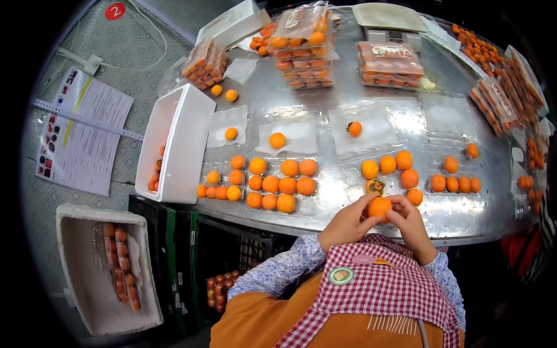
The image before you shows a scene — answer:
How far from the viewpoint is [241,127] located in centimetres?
62.9

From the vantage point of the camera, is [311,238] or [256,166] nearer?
[311,238]

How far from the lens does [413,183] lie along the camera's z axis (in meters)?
0.383

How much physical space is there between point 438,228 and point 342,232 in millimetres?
352

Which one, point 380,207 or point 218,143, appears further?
point 218,143

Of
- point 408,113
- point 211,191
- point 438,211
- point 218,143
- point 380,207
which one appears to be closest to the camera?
point 380,207

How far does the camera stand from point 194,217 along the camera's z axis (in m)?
0.601

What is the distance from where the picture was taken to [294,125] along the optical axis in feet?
1.855

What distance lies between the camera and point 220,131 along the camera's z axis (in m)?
0.674

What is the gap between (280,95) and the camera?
62.2 cm

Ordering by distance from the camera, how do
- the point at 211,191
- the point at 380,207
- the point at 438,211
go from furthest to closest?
the point at 211,191, the point at 438,211, the point at 380,207

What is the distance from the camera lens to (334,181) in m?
0.506

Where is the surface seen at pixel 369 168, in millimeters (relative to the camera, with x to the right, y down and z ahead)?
(205, -20, 430)

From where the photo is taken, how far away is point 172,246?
50.0 cm

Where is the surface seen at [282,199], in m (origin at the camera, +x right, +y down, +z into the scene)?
(-0.022, 0.065, 0.491)

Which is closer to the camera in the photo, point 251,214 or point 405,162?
point 405,162

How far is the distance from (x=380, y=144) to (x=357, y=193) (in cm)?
15.9

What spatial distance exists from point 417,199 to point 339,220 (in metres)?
0.244

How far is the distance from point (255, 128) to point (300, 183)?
0.280 meters

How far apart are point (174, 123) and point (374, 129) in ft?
2.235

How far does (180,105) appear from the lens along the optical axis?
542mm

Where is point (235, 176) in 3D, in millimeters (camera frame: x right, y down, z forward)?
(-184, 3, 579)

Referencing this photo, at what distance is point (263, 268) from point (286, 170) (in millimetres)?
276
